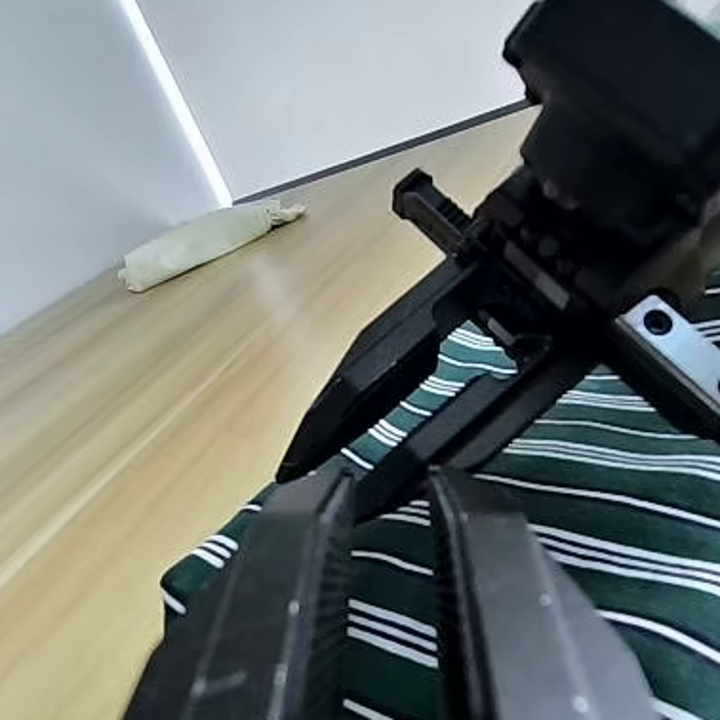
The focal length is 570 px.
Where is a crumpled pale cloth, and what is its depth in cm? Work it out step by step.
Location: (208, 239)
Edges: (119, 277), (281, 205)
Size in pixels = √((281 − 119)² + (277 − 205)²) = 177 px
Real size ≈ 19.7 cm
Distance = focal length × real size ÷ size in pixels = 570 × 19.7 ÷ 177 = 63.4 cm
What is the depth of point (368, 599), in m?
0.165
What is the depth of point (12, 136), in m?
0.721
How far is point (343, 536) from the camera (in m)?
0.082
